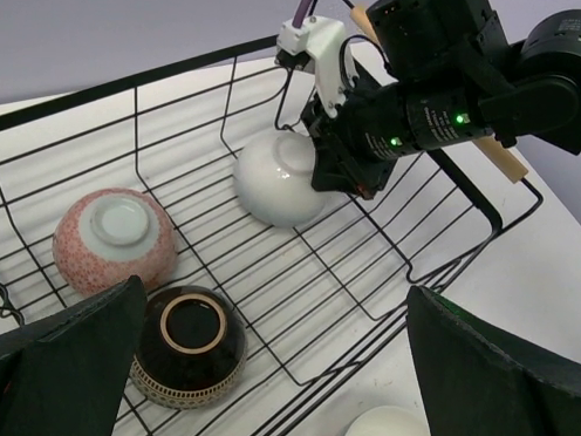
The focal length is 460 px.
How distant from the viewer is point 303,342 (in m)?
0.491

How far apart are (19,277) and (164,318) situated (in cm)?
16.2

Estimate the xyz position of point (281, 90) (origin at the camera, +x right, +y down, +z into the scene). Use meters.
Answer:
(-0.013, -0.185, 0.678)

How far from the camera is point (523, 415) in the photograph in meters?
0.072

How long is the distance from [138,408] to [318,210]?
27.7 cm

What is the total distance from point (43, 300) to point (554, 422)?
44.9cm

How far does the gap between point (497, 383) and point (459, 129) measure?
11.00 inches

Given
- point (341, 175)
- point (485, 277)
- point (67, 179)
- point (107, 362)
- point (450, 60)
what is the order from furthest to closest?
point (485, 277), point (67, 179), point (341, 175), point (450, 60), point (107, 362)

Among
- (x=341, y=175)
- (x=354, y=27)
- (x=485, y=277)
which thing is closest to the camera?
(x=341, y=175)

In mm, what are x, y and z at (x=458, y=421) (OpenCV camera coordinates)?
(38, 45, 100)

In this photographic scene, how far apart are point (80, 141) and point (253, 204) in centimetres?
21.0

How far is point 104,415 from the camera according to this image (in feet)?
0.387

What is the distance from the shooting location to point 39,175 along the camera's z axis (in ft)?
1.598

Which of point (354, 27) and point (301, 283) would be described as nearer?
point (301, 283)

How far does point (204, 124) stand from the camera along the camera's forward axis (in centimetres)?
55.8

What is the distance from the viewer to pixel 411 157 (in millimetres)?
697

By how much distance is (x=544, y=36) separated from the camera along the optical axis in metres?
0.283

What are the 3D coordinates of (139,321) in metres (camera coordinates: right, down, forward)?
(-0.049, 0.034, 0.147)

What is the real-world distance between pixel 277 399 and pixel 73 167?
331 mm

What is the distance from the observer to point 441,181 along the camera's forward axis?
69.3 centimetres

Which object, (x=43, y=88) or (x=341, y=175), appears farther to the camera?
(x=43, y=88)

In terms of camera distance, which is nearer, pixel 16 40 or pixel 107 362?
pixel 107 362

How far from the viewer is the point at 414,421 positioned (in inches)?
19.01
